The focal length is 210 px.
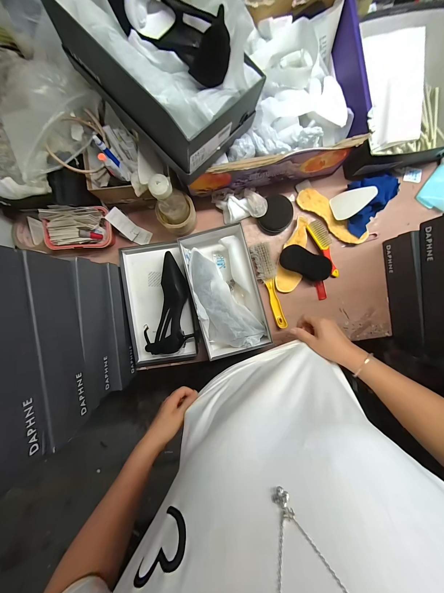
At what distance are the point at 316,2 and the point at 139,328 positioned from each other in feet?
2.696

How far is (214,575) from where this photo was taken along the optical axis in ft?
0.494

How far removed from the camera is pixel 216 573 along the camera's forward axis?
0.151 m

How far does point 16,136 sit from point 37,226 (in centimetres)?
22.4

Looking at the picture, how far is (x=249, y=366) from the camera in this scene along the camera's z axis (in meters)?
0.428

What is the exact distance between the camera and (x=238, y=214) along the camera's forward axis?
1.791ft

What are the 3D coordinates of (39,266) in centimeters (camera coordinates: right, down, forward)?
(-27.8, -4.6, 32.1)

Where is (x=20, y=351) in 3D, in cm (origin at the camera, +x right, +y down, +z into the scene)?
(-26.7, 7.3, 28.0)

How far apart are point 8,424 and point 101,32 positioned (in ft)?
1.835

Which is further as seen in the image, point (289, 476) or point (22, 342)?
point (22, 342)

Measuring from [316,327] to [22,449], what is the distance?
0.492m

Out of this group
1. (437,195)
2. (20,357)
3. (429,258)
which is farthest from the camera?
(437,195)

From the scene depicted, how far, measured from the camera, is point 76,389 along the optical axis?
0.367m

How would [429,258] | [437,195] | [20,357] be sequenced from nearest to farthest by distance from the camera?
[20,357] → [429,258] → [437,195]

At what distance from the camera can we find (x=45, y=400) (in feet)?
1.008

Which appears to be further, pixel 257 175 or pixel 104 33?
pixel 257 175

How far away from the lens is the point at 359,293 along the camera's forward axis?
586mm

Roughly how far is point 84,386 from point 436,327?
28.32 inches

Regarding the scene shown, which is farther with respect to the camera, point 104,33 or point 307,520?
point 104,33

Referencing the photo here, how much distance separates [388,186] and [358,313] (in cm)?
32.9

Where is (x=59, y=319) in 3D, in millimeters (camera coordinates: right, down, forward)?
(-266, 37, 345)

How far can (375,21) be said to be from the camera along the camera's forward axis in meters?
0.493

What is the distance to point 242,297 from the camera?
0.560 metres
